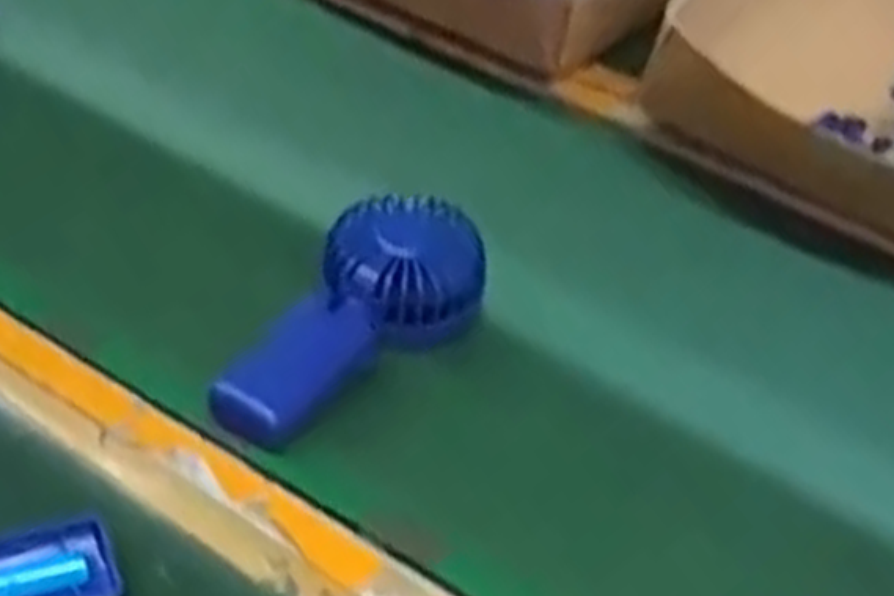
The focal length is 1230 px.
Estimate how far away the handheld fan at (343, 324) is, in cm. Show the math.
Opposite edges: (454, 204), (268, 449)
Real span ≈ 15.5 cm
Apparent span = √((454 − 268)² + (449 − 204)²) = 308 px
Depth = focal length × real span / apparent span = 1230 × 15.5 / 308 = 61.9 cm
